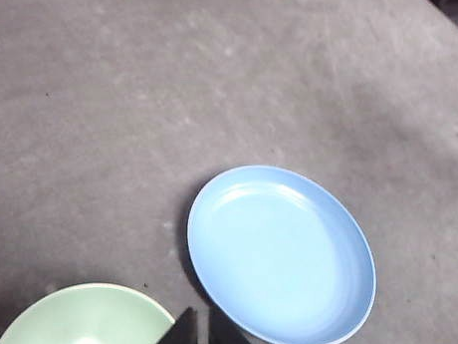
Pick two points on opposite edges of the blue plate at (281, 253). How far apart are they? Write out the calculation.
Actual span ≈ 19.9 cm
Edges: (208, 183), (356, 331)
Span in the image = sqrt((356 - 208)^2 + (331 - 183)^2) = 209 px
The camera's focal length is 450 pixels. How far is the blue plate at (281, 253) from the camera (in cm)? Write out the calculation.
Distance = focal length * actual span / span in the image = 450 * 19.9 / 209 = 42.8 cm
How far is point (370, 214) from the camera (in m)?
0.54
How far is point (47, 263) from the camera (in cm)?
39.0
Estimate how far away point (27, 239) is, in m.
0.40
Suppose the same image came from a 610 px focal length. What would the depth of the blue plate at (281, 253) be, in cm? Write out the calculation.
Distance = focal length * actual span / span in the image = 610 * 19.9 / 209 = 58.1 cm
